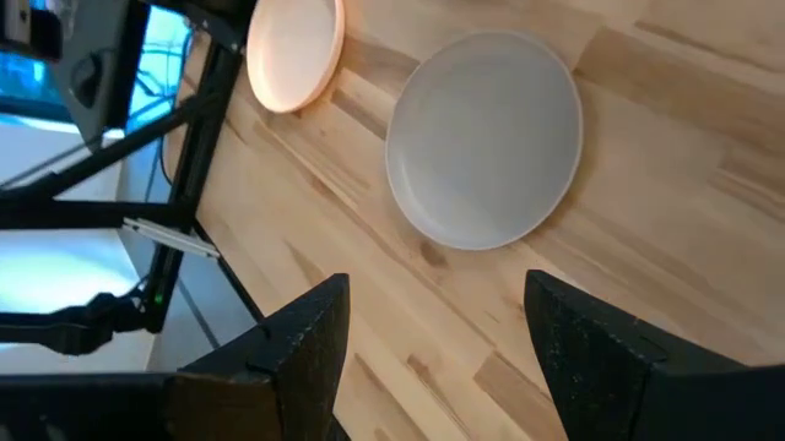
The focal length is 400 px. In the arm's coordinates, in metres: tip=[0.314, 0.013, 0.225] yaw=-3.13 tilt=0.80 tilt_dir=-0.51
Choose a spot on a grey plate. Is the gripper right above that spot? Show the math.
Grey plate: at (483, 135)
Spot straight below the gripper: (632, 250)
Error right in the picture ≈ -0.117 m
Error up in the picture ≈ 0.098 m
Picture right, in the arm's axes = (cos(yaw), sin(yaw)) = (cos(-3.13), sin(-3.13)) = (-1.000, -0.012)
Picture up, in the arm's axes = (-sin(yaw), cos(yaw)) = (0.012, -1.000)
Move = error right * picture right + error up * picture up = -0.117 * (-1.000, -0.012) + 0.098 * (0.012, -1.000) = (0.118, -0.097) m
Target = tip + move = (0.314, 0.013) + (0.118, -0.097) = (0.432, -0.084) m
Distance to move = sqrt(0.118^2 + (-0.097)^2) = 0.153 m
Lined up (within 0.02 m)? 0.153 >= 0.02, so no
